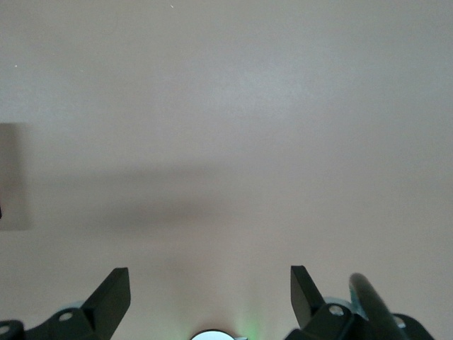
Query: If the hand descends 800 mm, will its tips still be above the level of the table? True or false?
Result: false
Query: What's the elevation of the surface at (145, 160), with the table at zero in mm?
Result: The surface at (145, 160) is 0 mm above the table.
